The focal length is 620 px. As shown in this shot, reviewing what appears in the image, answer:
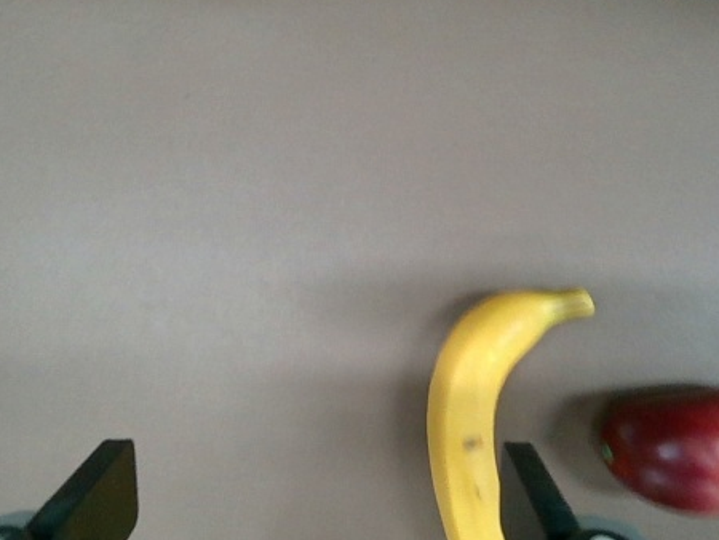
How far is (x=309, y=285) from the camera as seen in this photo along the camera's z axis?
1.263 ft

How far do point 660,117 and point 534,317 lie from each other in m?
0.16

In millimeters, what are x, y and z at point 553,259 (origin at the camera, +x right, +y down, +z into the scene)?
(120, -7, 385)

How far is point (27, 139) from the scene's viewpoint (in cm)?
39.0

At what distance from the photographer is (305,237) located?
386 mm

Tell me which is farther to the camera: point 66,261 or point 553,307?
point 66,261

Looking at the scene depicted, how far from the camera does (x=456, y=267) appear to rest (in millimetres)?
385

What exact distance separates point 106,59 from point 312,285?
198mm

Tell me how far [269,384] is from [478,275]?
0.14m

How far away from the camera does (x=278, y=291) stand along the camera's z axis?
385 millimetres

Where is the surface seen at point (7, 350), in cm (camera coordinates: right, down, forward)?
(-21.9, 5.0, 38.4)

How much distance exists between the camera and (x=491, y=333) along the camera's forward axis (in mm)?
351

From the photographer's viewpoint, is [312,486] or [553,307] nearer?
[553,307]

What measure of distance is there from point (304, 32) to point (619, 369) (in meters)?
0.29

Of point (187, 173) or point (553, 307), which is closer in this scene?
point (553, 307)

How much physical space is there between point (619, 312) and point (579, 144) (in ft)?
0.35

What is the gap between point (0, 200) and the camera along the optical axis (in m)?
0.39

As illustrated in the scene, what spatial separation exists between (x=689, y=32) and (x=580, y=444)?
0.27 meters

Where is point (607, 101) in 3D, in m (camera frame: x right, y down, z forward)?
(0.158, -0.107, 0.388)

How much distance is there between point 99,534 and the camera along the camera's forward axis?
0.431 feet

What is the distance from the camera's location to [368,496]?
38.1 cm
